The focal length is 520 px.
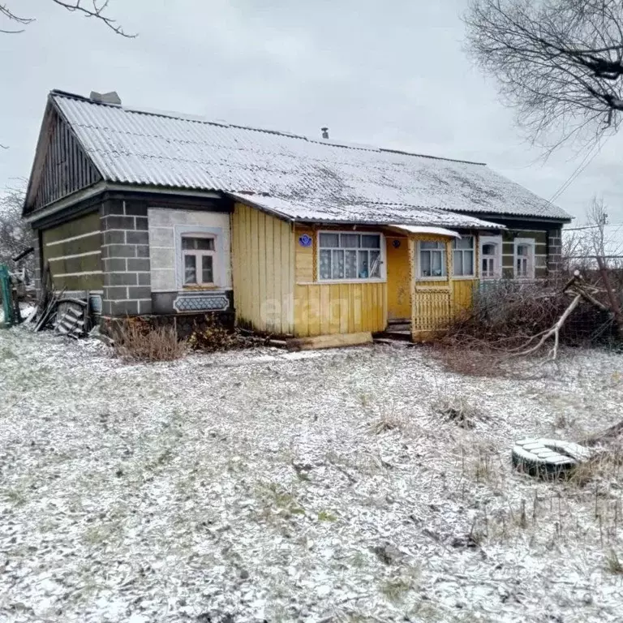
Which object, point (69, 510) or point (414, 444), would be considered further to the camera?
point (414, 444)

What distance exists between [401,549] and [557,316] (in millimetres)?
8150

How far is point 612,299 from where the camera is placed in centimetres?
490

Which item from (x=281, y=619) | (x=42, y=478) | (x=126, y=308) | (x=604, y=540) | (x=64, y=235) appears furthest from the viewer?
(x=64, y=235)

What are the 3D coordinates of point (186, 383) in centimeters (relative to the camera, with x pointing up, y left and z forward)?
(-105, 182, 757)

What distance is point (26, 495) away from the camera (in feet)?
12.8

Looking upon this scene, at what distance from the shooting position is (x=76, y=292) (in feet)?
42.7

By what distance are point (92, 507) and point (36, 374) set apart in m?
5.26

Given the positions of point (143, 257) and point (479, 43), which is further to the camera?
point (479, 43)

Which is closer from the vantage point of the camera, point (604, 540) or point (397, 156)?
point (604, 540)

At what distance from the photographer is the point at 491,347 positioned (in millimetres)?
9859

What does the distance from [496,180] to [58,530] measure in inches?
768

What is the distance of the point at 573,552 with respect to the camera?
3.11 meters

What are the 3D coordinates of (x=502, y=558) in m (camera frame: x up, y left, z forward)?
(-1.46, -1.13, 3.06)

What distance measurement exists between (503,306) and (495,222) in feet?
21.3

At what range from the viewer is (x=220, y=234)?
38.2 feet

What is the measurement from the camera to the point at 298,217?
9.48 metres

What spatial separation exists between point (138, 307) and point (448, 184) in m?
11.2

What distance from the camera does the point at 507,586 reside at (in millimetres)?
2787

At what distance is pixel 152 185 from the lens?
1037 cm

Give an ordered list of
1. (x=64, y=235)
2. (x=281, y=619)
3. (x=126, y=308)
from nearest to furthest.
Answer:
(x=281, y=619) < (x=126, y=308) < (x=64, y=235)

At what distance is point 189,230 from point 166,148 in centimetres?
257

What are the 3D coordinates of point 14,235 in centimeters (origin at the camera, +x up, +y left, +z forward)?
(440, 1725, 3008)
